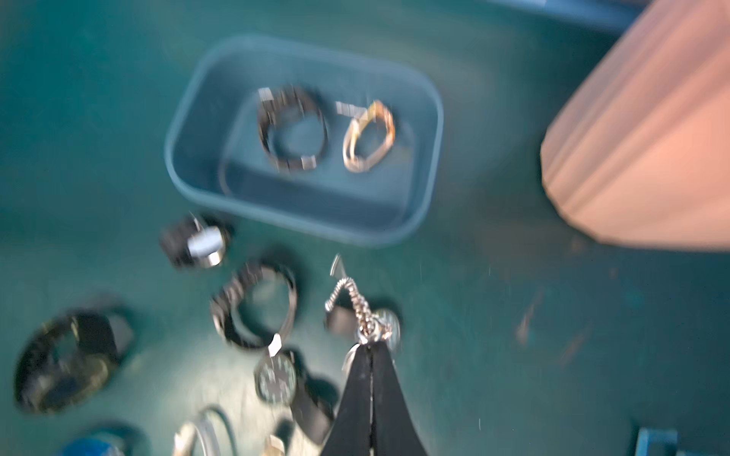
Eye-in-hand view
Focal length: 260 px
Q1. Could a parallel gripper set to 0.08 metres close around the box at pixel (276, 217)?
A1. No.

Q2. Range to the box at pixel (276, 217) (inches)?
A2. The box at pixel (276, 217) sits about 9.0 inches away.

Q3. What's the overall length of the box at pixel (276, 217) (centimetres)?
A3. 24.8 centimetres, roughly.

